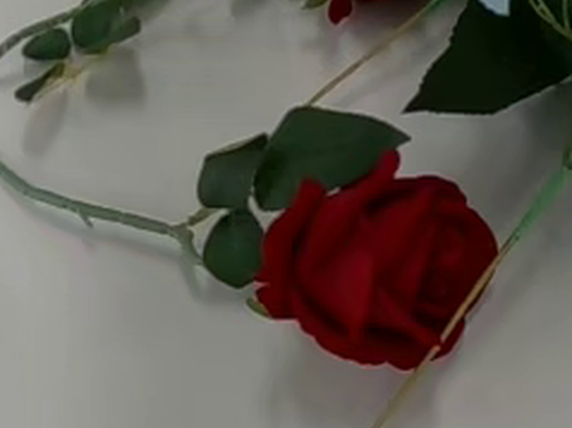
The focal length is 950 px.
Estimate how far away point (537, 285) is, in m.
0.367
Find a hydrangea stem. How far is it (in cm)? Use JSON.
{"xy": [563, 175], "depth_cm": 36.3}
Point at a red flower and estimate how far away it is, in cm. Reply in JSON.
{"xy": [384, 264], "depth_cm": 32.0}
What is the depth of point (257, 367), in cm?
38.5
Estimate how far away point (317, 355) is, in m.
0.380
